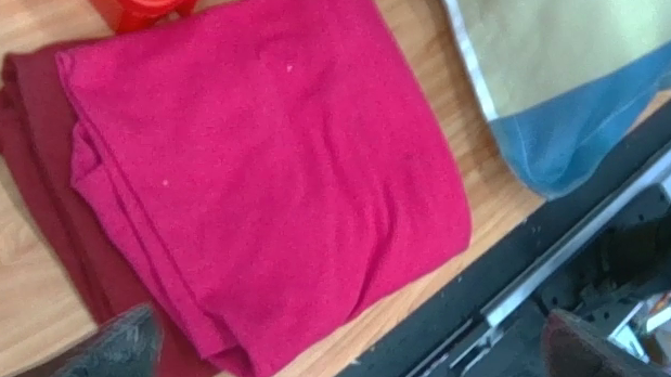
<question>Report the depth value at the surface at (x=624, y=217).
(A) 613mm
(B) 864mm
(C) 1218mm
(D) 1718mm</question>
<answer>(A)</answer>
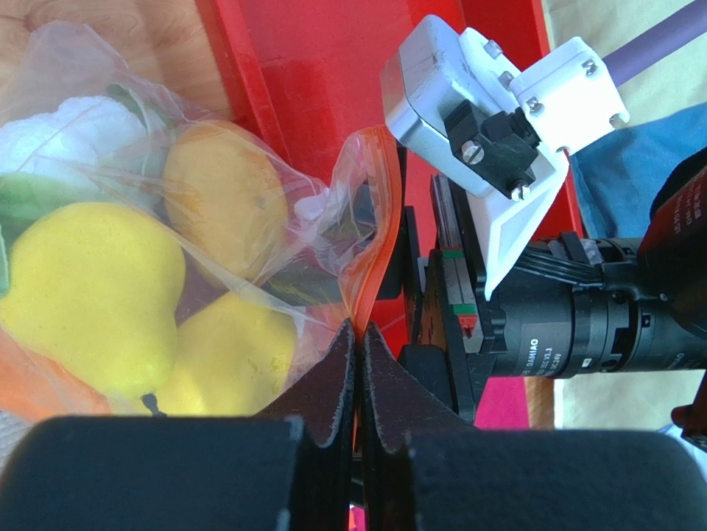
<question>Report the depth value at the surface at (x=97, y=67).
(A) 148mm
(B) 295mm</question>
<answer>(B)</answer>
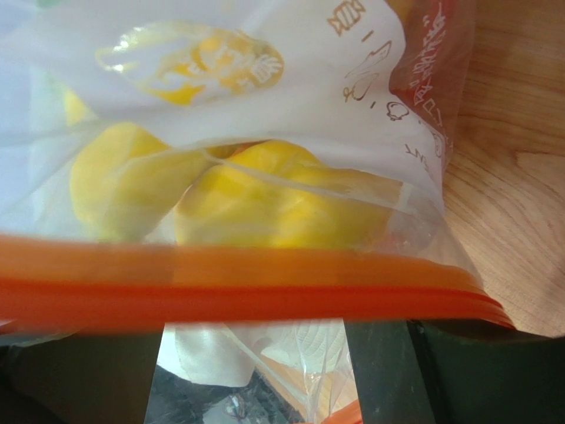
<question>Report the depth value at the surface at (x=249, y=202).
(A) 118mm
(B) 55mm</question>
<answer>(A)</answer>
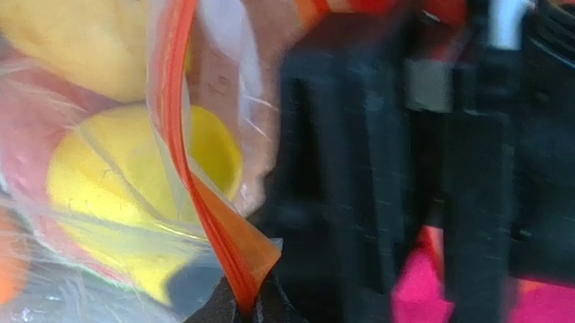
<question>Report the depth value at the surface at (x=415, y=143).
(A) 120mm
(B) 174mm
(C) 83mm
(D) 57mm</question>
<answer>(A)</answer>
